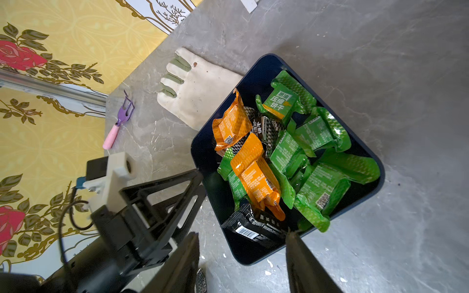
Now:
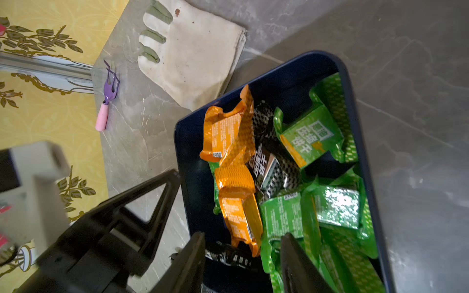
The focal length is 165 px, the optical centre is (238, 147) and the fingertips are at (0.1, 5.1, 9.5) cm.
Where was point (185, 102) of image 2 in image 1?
[197, 126]
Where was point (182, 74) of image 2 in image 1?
[195, 106]
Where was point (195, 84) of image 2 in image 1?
[205, 112]
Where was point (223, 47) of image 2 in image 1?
[228, 88]
